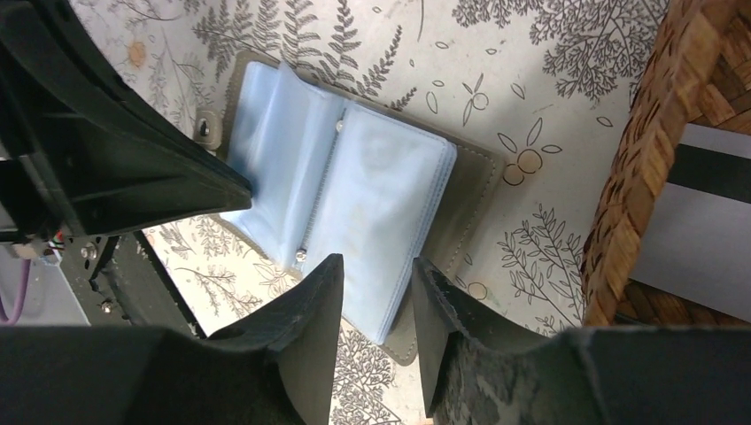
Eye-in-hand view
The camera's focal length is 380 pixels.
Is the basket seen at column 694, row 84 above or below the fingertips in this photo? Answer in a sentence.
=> In the photo, the basket seen at column 694, row 84 is above the fingertips.
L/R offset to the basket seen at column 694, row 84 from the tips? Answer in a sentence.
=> With respect to the gripper tips, the lateral displacement of the basket is 5 centimeters right.
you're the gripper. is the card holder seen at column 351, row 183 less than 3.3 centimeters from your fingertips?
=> nope
